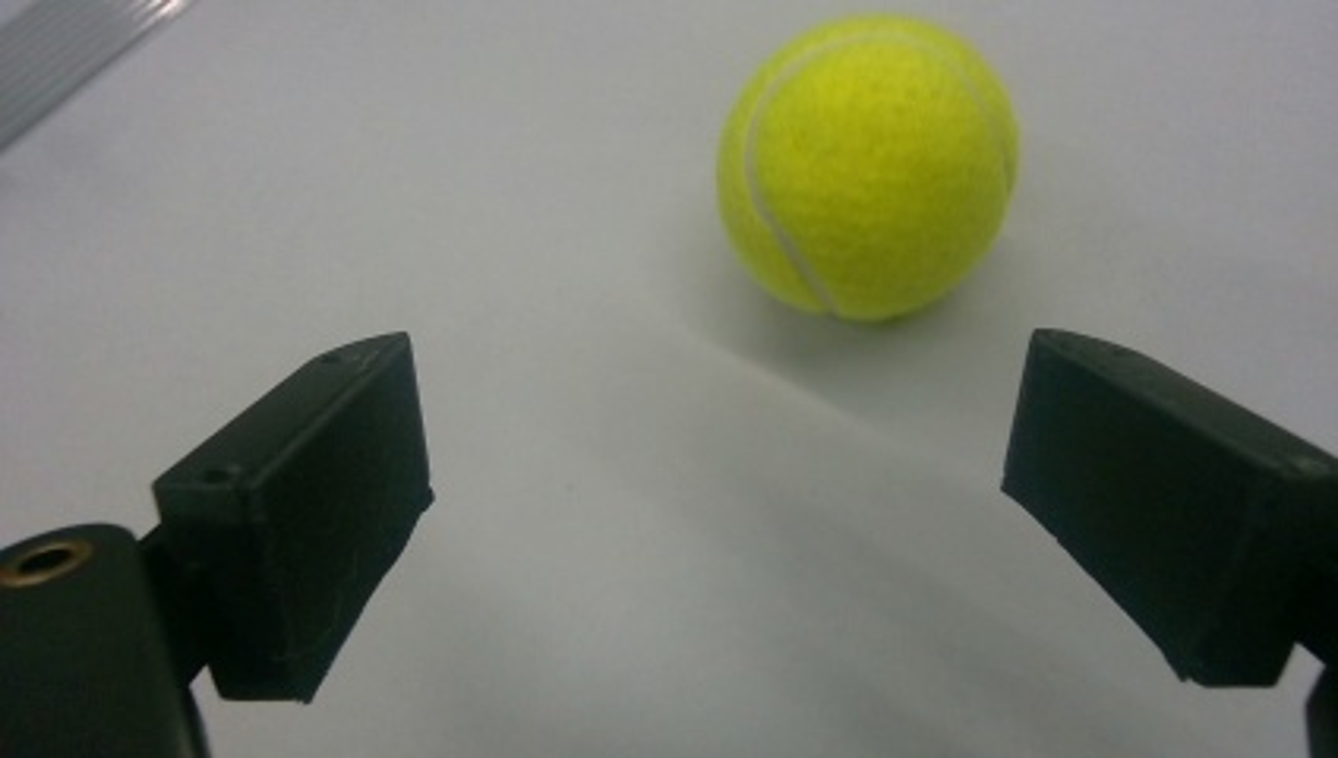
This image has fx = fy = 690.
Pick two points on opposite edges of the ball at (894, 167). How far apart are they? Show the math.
Real size ≈ 6.3 cm
Endpoints: (717, 167), (1017, 167)
Size in the image = 1017 - 717 = 300 px
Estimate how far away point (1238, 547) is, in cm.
6.4
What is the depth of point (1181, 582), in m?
0.070
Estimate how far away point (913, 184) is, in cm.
12.9
